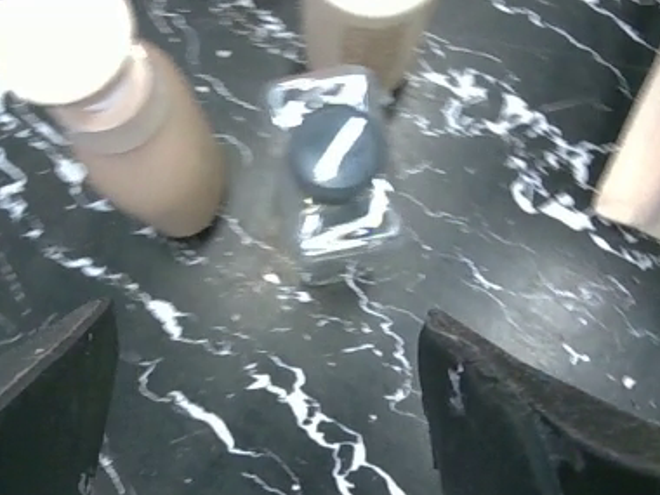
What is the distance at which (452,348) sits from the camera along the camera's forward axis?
0.392 feet

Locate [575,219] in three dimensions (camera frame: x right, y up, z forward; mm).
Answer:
(148, 17, 424)

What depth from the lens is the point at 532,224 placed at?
1.388 feet

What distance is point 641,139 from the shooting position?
42.3 centimetres

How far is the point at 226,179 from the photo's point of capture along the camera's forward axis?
0.421 m

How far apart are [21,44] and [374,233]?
5.45 inches

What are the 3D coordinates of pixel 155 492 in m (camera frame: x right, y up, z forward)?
(-0.104, -0.145, 0.399)

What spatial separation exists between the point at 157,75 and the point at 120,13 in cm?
5.6

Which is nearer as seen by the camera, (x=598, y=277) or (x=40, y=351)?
(x=40, y=351)

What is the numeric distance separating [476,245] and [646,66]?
0.156 meters

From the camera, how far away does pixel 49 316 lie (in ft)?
1.338

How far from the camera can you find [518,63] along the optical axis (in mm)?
434

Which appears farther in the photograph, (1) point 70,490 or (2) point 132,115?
(2) point 132,115

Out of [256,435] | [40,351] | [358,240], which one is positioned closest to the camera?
[40,351]

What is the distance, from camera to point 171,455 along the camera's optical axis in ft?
1.317

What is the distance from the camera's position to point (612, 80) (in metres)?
0.434

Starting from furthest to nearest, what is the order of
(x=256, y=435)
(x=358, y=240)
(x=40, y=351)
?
(x=256, y=435) > (x=358, y=240) > (x=40, y=351)

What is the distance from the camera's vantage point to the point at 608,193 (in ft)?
1.385

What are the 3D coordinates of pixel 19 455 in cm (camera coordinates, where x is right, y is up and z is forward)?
(-4.2, -2.8, 8.9)

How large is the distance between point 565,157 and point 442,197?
80 mm

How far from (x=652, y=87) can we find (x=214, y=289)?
293mm

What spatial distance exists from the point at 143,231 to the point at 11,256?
85 millimetres

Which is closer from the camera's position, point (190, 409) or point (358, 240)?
point (358, 240)
